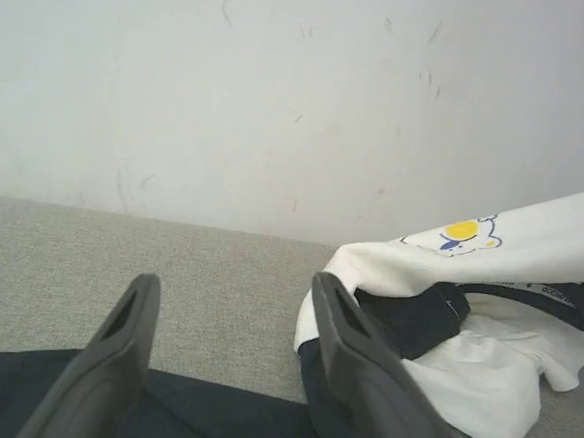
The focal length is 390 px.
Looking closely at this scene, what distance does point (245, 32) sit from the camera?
490 millimetres

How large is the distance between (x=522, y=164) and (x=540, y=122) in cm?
6.3

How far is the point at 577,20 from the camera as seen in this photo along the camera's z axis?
54.0cm

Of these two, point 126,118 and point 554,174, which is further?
point 554,174

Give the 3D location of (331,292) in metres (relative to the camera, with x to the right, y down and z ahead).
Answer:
(0.009, 0.018, 0.096)

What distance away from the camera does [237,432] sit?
20.4cm

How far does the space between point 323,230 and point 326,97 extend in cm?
20.3

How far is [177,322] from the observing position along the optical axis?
27.3 centimetres

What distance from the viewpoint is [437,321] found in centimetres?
30.1

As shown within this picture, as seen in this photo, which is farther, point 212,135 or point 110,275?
point 212,135

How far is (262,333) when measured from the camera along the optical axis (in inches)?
11.28

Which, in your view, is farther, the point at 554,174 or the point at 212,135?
the point at 554,174

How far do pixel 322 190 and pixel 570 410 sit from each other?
38.5cm

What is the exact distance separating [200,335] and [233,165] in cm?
33.5

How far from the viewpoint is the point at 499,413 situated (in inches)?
9.73

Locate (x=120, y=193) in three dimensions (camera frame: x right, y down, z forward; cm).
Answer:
(-25.5, -3.7, 55.4)

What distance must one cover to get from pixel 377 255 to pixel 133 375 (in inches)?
9.44

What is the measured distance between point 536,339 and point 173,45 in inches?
19.31

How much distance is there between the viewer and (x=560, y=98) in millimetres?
581

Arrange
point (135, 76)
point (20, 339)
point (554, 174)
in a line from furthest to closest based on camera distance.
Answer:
point (554, 174)
point (135, 76)
point (20, 339)

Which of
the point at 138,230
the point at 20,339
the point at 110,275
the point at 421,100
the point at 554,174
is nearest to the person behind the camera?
the point at 20,339

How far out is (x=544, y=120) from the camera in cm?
59.3

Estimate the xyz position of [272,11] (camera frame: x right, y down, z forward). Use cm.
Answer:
(-2.6, -25.6, 48.3)
